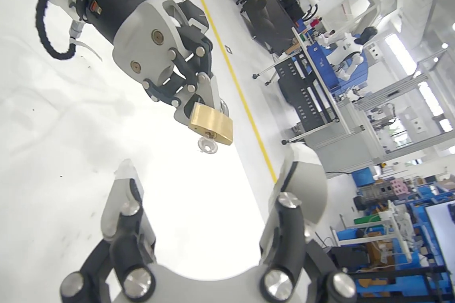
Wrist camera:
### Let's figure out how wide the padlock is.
The padlock: about 3.1 centimeters.

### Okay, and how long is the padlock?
4.7 centimeters.

